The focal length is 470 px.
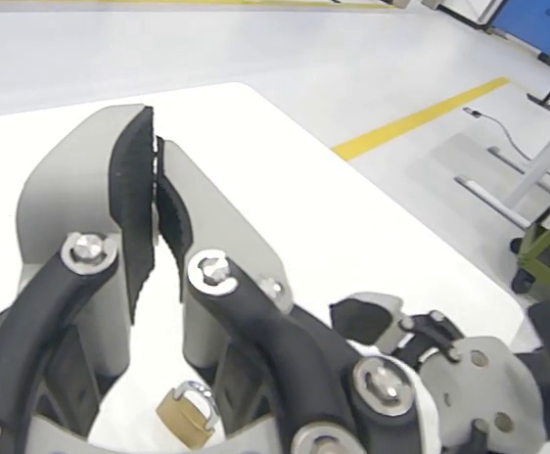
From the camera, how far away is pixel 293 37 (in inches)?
122.39

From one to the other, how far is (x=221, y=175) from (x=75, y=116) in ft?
0.724

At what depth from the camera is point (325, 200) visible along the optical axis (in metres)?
0.741

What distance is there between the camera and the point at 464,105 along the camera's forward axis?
141.42 inches

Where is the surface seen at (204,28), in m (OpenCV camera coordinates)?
(-0.392, -1.148, 2.592)

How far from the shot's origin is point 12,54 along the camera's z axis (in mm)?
1613

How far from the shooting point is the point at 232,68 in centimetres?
239.1

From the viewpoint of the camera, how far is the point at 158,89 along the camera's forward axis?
75.98 inches

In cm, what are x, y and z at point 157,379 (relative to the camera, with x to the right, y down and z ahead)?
(-10.2, 13.2, 41.6)

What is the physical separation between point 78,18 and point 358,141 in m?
1.518

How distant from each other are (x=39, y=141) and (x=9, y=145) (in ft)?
0.126

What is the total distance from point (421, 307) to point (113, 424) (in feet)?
1.459

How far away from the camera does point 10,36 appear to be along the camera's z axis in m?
1.679

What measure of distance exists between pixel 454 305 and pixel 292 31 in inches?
111.58

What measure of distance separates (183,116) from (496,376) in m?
0.534

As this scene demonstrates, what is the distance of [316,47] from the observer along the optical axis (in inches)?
124.38

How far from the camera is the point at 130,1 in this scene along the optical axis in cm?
241.5

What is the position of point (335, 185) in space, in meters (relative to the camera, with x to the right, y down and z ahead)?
(0.094, -0.067, 0.780)
